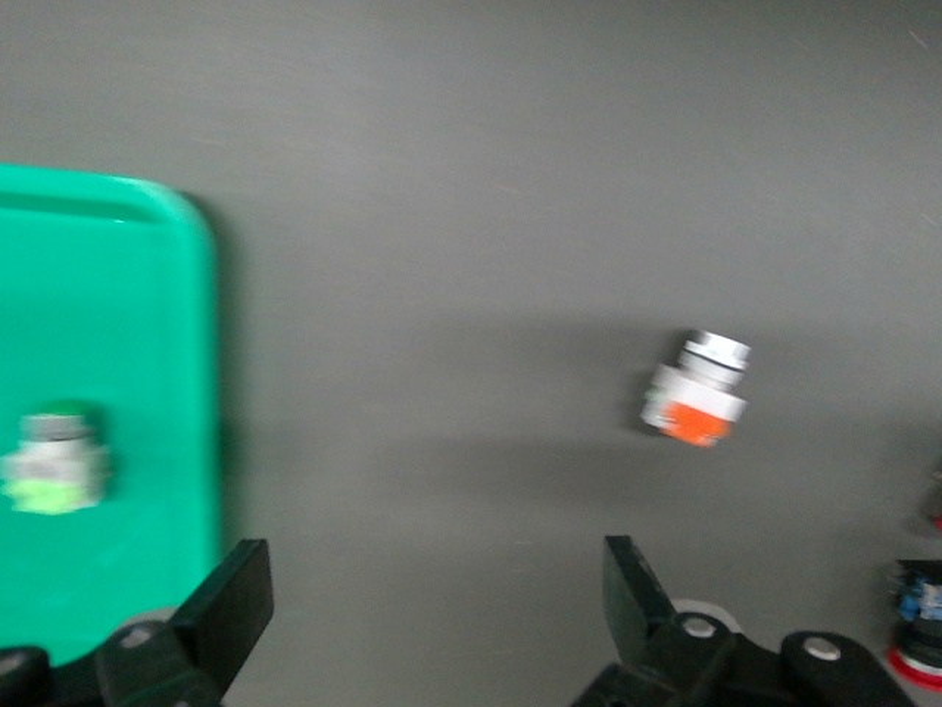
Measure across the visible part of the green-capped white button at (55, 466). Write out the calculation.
Actual span ~ 6.0 cm
Endpoints: (55, 414), (55, 514)
Apparent span = 514 - 414 = 100 px
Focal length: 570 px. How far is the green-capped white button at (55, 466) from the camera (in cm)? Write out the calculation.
Distance = focal length * actual span / apparent span = 570 * 6.0 / 100 = 34.2 cm
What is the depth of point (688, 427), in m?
0.33
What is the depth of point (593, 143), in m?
0.32
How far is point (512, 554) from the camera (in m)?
0.38
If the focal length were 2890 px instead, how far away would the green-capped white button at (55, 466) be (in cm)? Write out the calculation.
Distance = focal length * actual span / apparent span = 2890 * 6.0 / 100 = 173.4 cm
